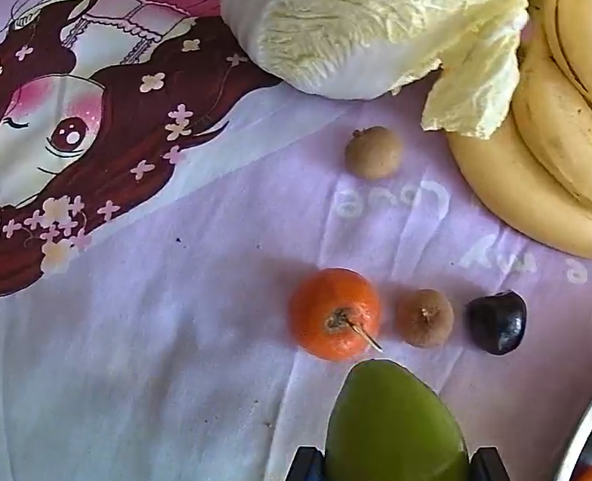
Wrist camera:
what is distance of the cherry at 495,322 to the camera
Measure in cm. 19.3
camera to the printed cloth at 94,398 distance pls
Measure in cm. 18.7
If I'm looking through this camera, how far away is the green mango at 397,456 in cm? 10.1
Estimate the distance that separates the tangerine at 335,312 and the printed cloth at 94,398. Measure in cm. 11.6
